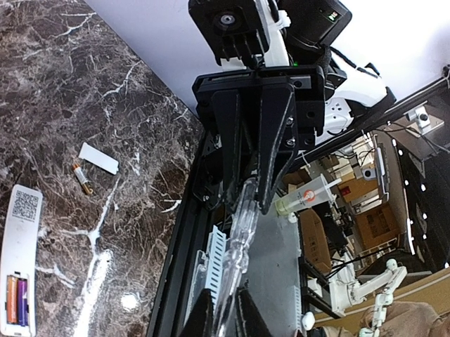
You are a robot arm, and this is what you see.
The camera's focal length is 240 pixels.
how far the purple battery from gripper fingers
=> about 19.7 cm
